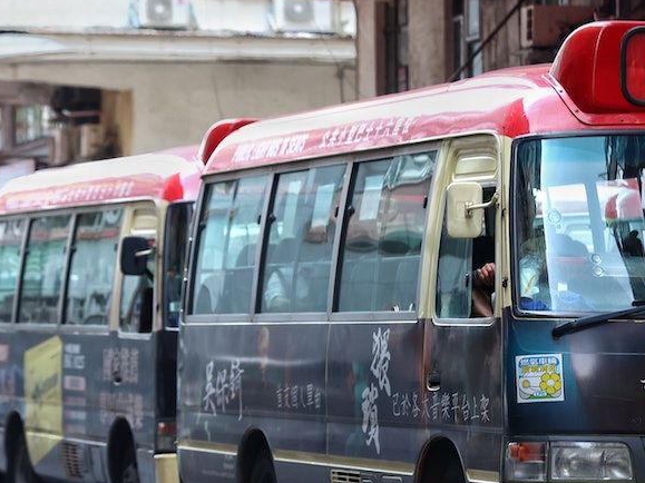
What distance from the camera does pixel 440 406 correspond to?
496 inches

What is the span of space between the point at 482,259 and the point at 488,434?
0.89 metres

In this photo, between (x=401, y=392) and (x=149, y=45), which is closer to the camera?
(x=401, y=392)

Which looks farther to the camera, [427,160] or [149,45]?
[149,45]

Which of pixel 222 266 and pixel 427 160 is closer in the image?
pixel 427 160

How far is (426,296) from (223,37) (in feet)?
86.3

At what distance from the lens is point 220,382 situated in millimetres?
16056

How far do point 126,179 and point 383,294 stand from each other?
239 inches

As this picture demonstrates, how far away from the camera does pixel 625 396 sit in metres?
11.5

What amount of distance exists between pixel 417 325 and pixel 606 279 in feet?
4.97

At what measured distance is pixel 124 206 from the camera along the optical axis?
1921cm

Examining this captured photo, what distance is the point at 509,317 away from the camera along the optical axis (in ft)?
38.7

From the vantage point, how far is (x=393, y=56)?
3011 cm

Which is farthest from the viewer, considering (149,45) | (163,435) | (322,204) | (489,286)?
(149,45)

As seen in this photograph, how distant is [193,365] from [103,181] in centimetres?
354

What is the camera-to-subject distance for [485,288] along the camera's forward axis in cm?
1234

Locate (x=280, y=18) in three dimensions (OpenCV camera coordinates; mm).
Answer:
(-631, -3330, 38863)

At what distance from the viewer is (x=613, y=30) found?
12.0m

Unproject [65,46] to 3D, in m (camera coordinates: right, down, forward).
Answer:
(-3.79, -2.88, 38.34)

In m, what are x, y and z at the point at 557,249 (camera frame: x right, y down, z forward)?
(1.06, 0.04, 11.80)

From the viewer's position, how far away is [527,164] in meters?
12.0

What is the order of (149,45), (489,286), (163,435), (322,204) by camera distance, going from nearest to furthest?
(489,286)
(322,204)
(163,435)
(149,45)

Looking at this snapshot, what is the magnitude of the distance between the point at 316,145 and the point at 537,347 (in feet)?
11.3
